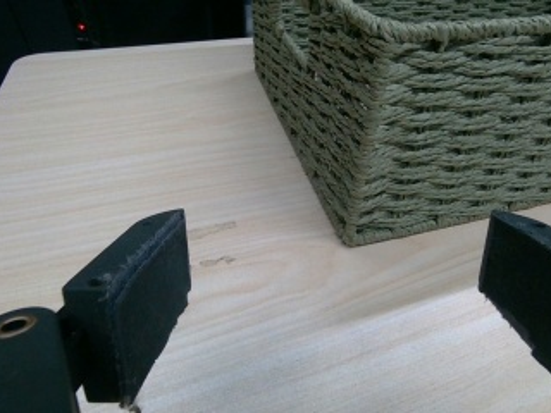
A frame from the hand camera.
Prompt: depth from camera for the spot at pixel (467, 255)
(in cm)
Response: Around 21.9 cm.

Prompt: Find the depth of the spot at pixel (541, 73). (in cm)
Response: Around 17.6 cm.

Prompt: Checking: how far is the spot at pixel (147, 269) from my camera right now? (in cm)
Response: Around 8.1 cm.

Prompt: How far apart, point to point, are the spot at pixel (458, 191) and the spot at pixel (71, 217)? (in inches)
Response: Around 9.5 in.

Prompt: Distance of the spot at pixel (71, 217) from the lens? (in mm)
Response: Around 248 mm.

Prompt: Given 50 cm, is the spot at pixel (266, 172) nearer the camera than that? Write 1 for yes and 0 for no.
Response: 1

